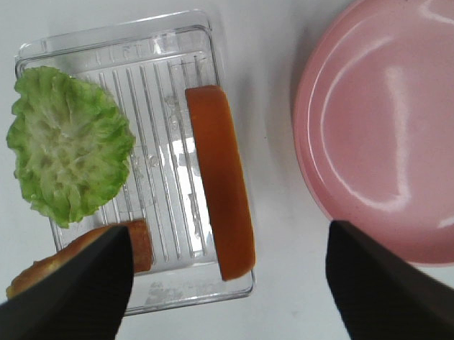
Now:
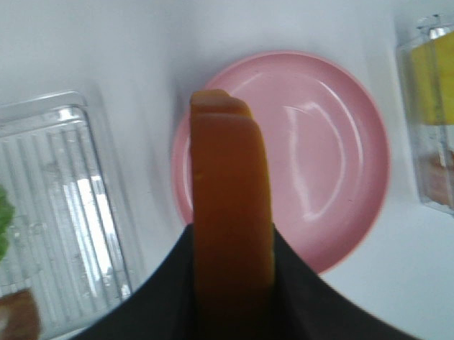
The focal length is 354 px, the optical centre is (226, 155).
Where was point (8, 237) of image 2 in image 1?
[128, 165]
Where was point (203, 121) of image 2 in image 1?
moved
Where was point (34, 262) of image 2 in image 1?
[150, 193]
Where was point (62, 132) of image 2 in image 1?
[182, 63]
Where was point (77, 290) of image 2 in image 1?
[188, 228]
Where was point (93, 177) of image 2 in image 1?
hidden
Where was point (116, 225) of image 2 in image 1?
hidden
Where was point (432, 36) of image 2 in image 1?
out of view
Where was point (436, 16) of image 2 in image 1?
out of view
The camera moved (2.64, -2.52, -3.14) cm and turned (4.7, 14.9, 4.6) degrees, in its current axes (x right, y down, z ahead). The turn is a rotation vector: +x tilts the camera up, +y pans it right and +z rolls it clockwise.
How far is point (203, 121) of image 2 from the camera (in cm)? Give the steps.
In image 1: it moved, so can't triangulate
Depth by eye ≈ 8.7 cm
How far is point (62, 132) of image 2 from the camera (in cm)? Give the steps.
In image 1: (182, 63)
Lens distortion: small
Without the rotation = (182, 63) rotated by (-4.7, -14.9, -4.6) degrees = (78, 96)
Disparity in y = 96 - 132 = -36 px
Pixels from centre = 96 - 155 = -59 px
Depth = (focal length × move down - pixels from centre × move ahead) / disparity = (354 × (-2.52) - (-59) × (-3.14)) / (-36) = (-892.08 - 185.26) / (-36) = -1077.34 / (-36) = 29.9 cm
